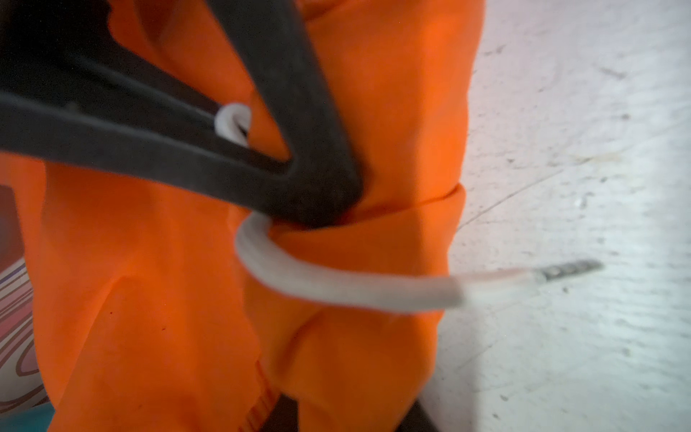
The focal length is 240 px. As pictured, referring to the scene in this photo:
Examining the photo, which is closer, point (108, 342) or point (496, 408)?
point (496, 408)

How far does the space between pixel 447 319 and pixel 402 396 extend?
37mm

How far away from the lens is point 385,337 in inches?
2.41

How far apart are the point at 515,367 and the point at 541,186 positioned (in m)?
0.06

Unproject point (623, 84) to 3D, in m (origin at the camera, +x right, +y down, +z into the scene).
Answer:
(0.074, -0.032, 0.064)

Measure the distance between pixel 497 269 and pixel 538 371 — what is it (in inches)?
1.34

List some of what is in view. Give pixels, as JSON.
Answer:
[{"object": "white drawstring", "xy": [336, 284]}]

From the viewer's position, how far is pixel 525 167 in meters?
0.07

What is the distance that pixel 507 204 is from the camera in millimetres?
78

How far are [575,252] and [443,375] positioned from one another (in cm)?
6.1

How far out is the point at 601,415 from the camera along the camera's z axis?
0.07 metres

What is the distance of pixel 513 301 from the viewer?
0.08 m

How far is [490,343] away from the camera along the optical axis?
8.5 cm

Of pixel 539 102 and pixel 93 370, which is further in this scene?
pixel 93 370

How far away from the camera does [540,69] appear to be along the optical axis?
0.233 feet

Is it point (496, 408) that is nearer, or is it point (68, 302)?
point (496, 408)

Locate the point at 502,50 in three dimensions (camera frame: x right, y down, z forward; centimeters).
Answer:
(4.8, -4.7, 7.4)

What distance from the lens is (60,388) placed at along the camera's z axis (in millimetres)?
140
